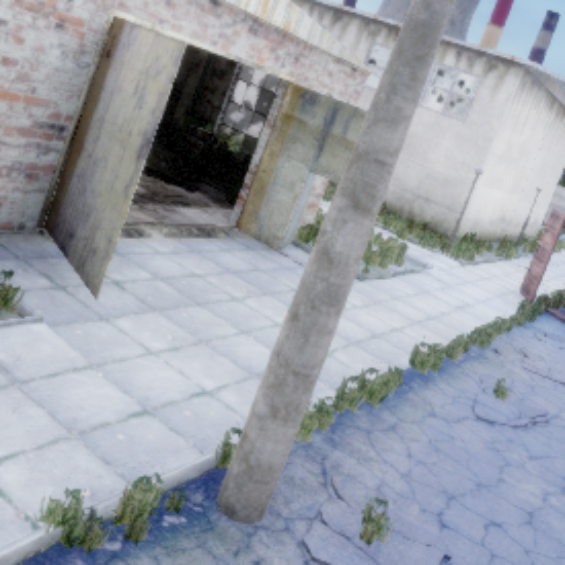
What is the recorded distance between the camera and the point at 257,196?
16088 millimetres

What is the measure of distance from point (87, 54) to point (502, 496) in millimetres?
9138

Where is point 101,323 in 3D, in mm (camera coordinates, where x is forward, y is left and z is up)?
(9568, 2407, -456)

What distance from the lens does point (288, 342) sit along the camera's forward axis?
248 inches

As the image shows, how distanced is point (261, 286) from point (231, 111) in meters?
21.5

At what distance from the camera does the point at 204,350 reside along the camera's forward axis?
9.87 metres

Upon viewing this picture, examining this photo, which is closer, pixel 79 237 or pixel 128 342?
pixel 128 342

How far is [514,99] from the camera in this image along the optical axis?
25.8m

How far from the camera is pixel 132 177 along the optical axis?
31.3 feet

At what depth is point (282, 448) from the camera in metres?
6.56

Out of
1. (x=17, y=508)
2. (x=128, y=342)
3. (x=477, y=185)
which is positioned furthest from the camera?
(x=477, y=185)

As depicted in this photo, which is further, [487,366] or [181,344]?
[487,366]

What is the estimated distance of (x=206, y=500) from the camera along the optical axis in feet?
22.6

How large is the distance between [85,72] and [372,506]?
8.14m

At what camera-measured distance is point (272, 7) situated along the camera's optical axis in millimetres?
13300

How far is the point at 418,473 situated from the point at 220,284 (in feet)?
17.9

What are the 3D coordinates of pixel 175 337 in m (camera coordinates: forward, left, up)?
(9.92, 1.47, -0.69)

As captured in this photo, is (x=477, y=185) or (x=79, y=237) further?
(x=477, y=185)

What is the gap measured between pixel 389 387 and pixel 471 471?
5.63 ft

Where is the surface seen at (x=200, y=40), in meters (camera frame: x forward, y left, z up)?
(12.57, 1.61, 4.82)

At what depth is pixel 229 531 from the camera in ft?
21.6

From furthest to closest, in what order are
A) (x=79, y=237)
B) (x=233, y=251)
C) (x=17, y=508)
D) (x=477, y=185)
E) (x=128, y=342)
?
1. (x=477, y=185)
2. (x=233, y=251)
3. (x=79, y=237)
4. (x=128, y=342)
5. (x=17, y=508)

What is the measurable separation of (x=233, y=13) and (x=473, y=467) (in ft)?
31.0
